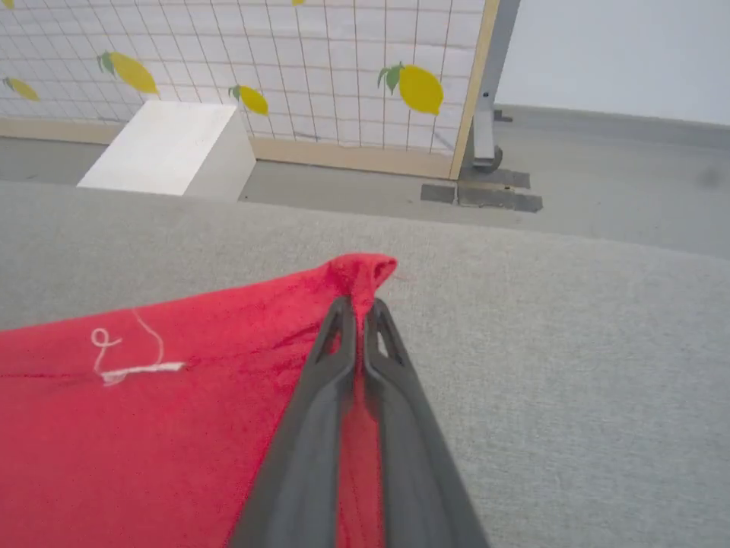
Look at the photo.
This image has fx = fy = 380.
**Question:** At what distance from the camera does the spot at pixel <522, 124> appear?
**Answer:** About 90.4 cm.

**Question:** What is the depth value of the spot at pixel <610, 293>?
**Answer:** I'd say 26.8 cm.

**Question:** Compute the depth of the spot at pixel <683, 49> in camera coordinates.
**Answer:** Somewhere near 69.9 cm.

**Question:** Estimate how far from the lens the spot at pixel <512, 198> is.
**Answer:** 79.6 cm.

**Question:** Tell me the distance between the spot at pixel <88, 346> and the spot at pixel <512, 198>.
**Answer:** approx 77.6 cm

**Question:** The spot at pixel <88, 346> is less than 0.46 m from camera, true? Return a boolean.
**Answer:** True

